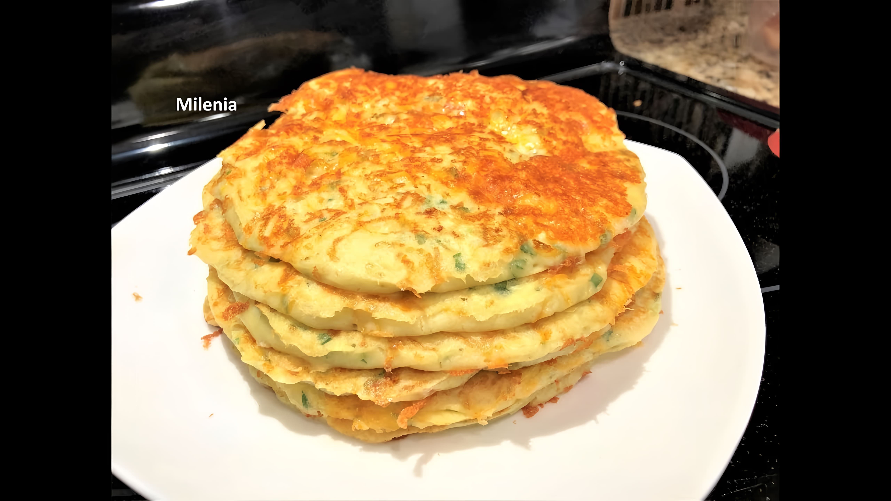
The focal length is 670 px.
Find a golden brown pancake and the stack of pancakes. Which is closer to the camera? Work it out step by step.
Golden brown pancake: pixel (430, 179), depth ≈ 27.9 cm
Stack of pancakes: pixel (429, 247), depth ≈ 25.2 cm
Depths: 25.2 < 27.9
Closer to the camera: stack of pancakes
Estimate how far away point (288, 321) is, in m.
0.260
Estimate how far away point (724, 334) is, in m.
0.293
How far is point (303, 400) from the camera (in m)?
0.269
